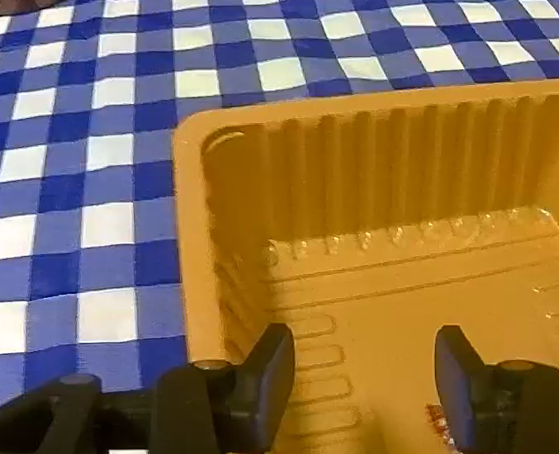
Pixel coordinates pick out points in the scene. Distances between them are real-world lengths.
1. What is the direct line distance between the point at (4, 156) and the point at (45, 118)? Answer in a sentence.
The straight-line distance between the point at (4, 156) and the point at (45, 118) is 1.5 inches.
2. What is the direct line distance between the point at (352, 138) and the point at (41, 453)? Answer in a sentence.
The straight-line distance between the point at (352, 138) and the point at (41, 453) is 8.7 inches.
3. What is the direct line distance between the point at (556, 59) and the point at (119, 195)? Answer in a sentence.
The straight-line distance between the point at (556, 59) and the point at (119, 195) is 12.2 inches.
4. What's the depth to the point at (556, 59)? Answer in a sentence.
The point at (556, 59) has a depth from the camera of 15.7 inches.
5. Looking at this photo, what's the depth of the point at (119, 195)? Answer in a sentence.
The distance from the camera to the point at (119, 195) comes out to 12.7 inches.
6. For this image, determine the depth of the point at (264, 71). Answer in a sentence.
Along the camera's viewing axis, the point at (264, 71) is 15.5 inches out.
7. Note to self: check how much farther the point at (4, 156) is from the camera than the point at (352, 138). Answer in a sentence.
Measured from the camera, the point at (4, 156) sits behind the point at (352, 138) by 2.8 inches.
